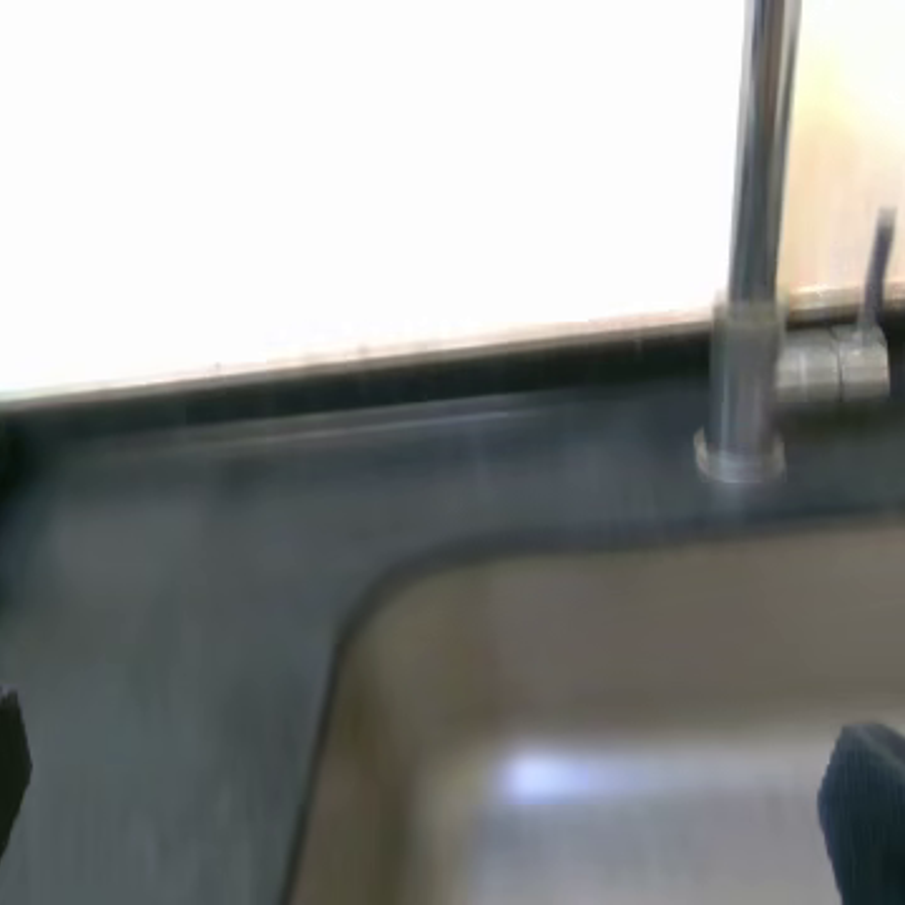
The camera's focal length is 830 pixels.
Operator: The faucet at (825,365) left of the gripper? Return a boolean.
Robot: false
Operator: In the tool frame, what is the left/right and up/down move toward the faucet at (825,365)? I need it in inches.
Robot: right: 7.9 in, then down: 3.2 in
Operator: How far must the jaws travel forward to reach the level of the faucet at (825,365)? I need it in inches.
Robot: ~13.1 in
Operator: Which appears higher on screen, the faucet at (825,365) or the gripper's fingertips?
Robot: the faucet at (825,365)
